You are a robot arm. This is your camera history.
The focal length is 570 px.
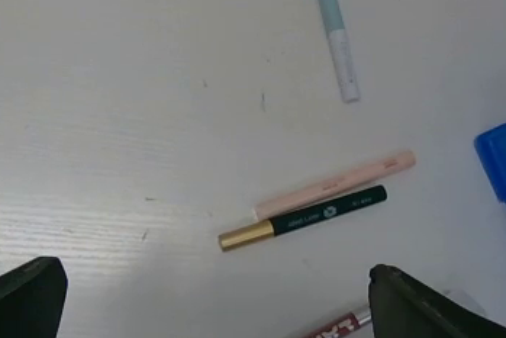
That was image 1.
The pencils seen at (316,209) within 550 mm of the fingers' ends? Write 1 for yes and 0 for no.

1

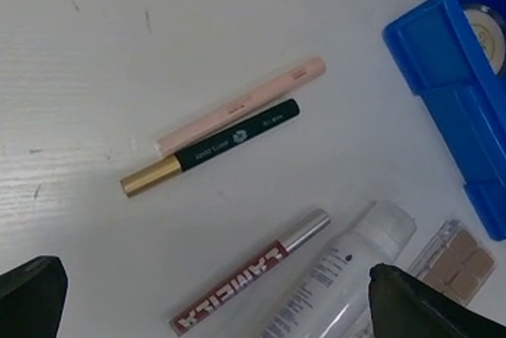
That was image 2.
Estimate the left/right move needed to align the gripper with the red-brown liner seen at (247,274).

12 mm to the right or so.

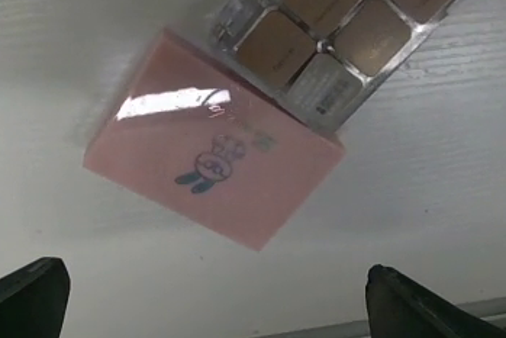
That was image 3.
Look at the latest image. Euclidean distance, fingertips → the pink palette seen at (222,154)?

About 53 mm from the pink palette seen at (222,154).

